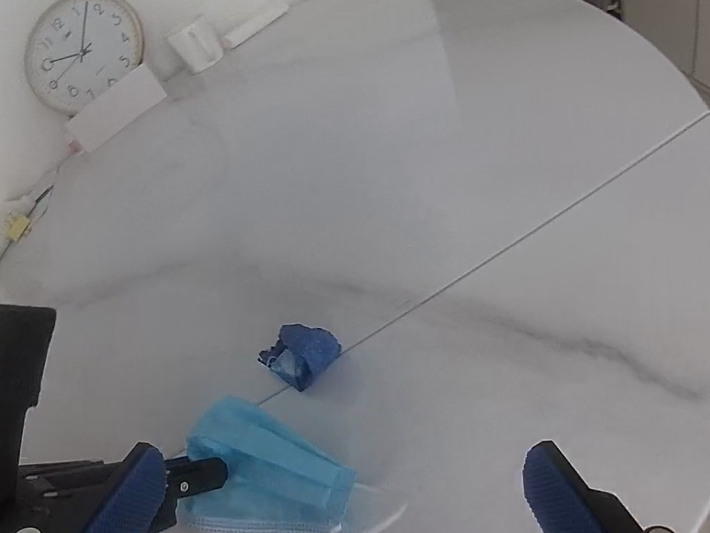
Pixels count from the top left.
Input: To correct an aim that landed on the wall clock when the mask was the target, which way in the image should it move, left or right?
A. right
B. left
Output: A
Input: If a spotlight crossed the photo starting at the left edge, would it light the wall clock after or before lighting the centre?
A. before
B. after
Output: A
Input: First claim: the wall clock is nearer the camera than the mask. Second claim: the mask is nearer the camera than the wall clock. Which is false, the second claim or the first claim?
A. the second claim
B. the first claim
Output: B
